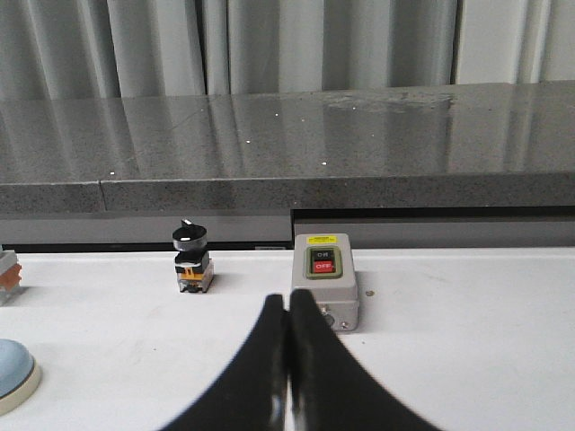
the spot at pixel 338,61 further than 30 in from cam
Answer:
yes
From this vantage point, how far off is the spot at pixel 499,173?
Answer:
roughly 476 mm
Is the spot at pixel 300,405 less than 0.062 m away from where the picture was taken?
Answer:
no
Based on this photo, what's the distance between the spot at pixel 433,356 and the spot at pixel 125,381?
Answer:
roughly 251 mm
